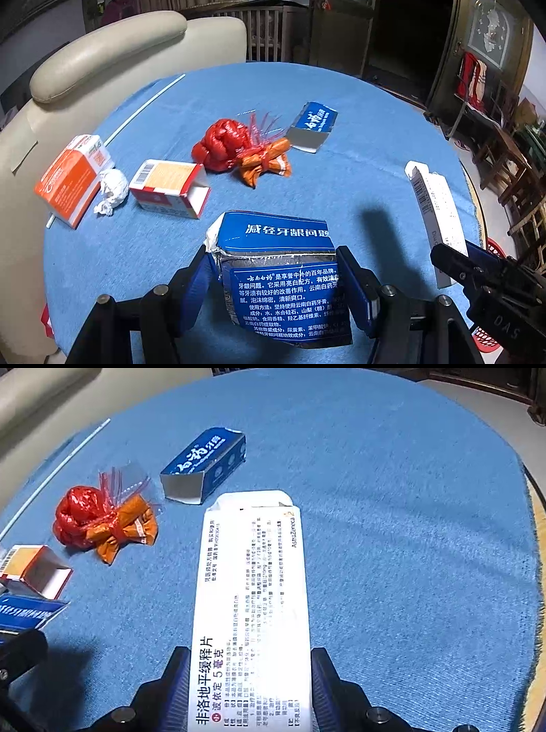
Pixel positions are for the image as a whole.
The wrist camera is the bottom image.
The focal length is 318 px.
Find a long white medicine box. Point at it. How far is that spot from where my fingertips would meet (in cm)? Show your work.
Where the fingertips would meet: pixel (248, 657), depth ~ 12.9 cm
Long white medicine box: pixel (252, 620), depth ~ 12.1 cm
Ahead = object depth - fingertip depth = 12.1 - 12.9 = -0.8 cm
Right of the fingertips ~ 0.1 cm
Down from the fingertips ~ -1.7 cm
Straight-line distance = sqrt(ahead**2 + right**2 + down**2) = sqrt((-0.8)**2 + 0.1**2 + (-1.7)**2) = 1.9 cm
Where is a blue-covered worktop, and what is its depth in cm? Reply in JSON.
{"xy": [396, 475], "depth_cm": 26.9}
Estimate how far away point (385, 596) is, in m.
0.20
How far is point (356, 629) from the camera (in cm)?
18.9
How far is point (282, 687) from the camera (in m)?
0.11
